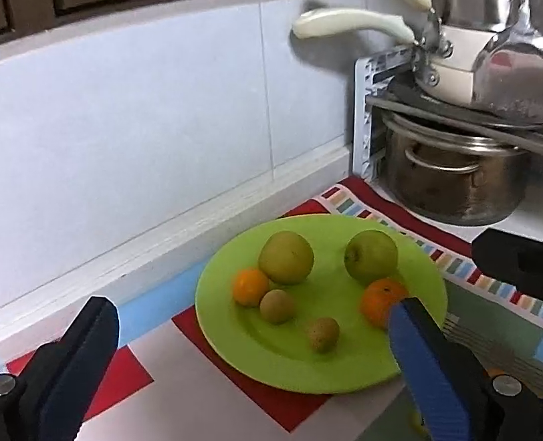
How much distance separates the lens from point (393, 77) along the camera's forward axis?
1.599 ft

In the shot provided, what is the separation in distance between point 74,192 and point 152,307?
0.13 m

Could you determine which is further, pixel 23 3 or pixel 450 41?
pixel 450 41

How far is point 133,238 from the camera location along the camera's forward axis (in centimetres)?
36.4

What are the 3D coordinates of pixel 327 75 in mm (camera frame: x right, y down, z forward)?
(68, -171, 466)

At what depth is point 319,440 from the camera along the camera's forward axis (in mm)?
258

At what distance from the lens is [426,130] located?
403 millimetres

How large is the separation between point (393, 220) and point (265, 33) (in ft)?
0.83

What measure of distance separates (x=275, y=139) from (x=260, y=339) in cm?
22.2

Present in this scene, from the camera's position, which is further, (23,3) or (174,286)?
(174,286)

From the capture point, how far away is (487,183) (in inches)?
16.15

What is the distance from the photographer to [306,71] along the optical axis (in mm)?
439

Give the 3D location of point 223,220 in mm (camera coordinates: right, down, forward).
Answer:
(-49, 1, 414)

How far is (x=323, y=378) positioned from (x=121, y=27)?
30.6cm

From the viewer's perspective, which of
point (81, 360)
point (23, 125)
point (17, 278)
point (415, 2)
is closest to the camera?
point (81, 360)

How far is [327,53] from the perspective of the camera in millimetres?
452

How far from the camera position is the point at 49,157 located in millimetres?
277

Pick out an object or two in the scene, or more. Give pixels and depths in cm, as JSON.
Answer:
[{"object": "lime green plate", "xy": [232, 341], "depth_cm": 31.8}]
